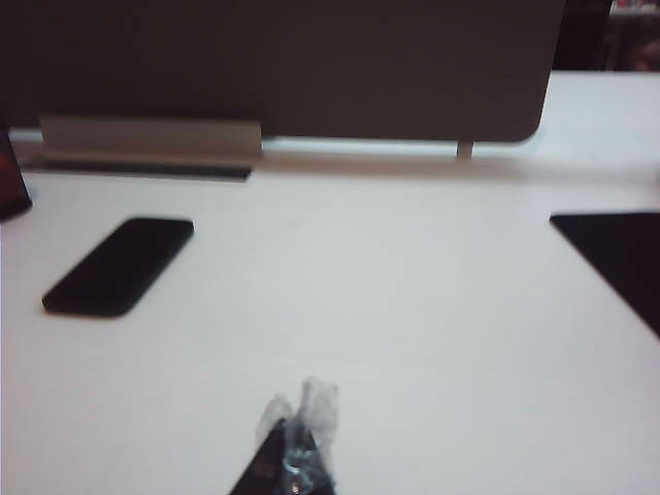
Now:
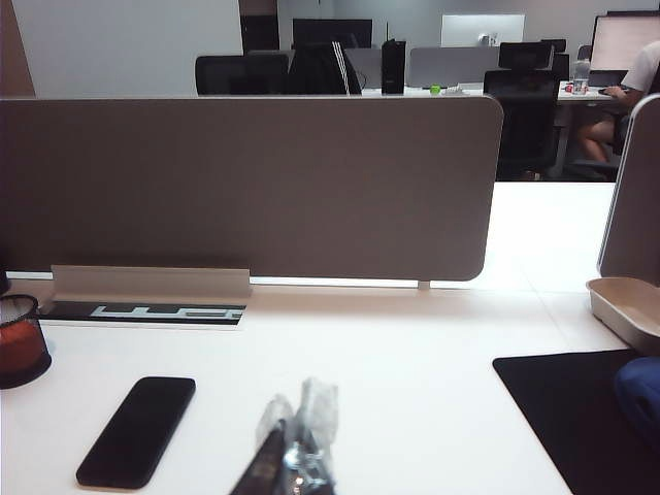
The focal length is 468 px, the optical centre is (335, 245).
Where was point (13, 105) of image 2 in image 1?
out of view
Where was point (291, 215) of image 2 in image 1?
[310, 55]
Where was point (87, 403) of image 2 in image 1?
[66, 241]
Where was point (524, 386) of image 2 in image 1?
[590, 240]
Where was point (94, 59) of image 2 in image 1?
out of view
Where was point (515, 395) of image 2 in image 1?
[579, 248]
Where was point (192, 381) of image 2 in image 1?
[190, 223]
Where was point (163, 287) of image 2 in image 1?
[163, 144]
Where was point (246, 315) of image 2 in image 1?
[257, 173]
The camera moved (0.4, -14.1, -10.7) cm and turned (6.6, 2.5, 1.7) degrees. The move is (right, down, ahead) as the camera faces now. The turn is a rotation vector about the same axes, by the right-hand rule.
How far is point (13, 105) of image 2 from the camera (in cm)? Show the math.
Same point in image 1: out of view, so can't triangulate
Estimated depth: about 77.0 cm
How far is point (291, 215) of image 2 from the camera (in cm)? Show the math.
Same point in image 1: (310, 55)
Lens distortion: small
With the camera's turn undone = (310, 55) rotated by (-6.6, -2.5, -1.7) degrees = (286, 116)
Shift in y = 116 - 215 = -99 px
Pixels from centre = 116 - 245 = -129 px
Depth = (focal length * move down - pixels from centre * move ahead) / shift = (468 * (-14.1) - (-129) * (-10.7)) / (-99) = (-6598.8 - 1380.3) / (-99) = -7979.1 / (-99) = 80.6 cm
